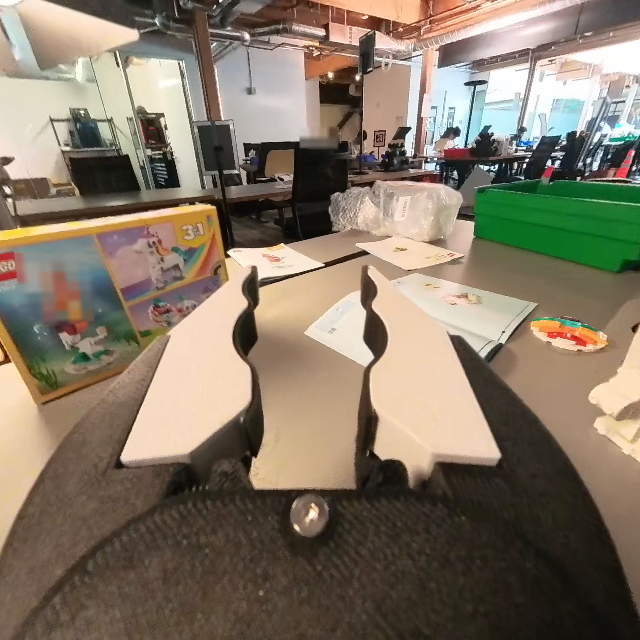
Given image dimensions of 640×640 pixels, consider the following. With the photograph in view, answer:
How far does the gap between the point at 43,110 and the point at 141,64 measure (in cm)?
160.5

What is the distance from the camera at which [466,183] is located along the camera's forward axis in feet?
13.35

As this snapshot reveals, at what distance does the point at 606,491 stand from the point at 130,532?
10.19 inches

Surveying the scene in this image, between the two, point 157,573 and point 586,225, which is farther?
point 586,225

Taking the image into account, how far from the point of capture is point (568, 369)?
0.971ft

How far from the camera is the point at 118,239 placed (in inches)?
10.33

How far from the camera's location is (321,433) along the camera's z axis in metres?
0.24

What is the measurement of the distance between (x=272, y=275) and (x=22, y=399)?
1.093 ft

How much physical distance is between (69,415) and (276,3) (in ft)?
21.16

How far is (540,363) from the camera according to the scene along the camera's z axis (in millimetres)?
305

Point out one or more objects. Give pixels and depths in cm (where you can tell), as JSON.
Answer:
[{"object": "green bin", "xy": [583, 226], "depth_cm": 49.6}, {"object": "open instruction booklet", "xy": [461, 307], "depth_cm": 38.9}, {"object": "plastic bag", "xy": [397, 214], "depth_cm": 65.7}, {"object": "round rainbow lego build", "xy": [568, 333], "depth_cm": 33.0}, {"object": "yellow lego box", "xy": [89, 307]}]

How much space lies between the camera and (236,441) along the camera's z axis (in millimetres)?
70

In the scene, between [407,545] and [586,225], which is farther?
[586,225]

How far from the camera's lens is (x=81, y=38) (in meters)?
0.37

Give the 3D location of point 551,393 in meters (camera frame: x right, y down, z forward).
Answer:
(0.192, 0.059, 0.270)

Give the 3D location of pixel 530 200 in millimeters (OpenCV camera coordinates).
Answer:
(371, -215, 549)

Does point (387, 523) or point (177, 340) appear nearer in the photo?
point (387, 523)

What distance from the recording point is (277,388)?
284 millimetres
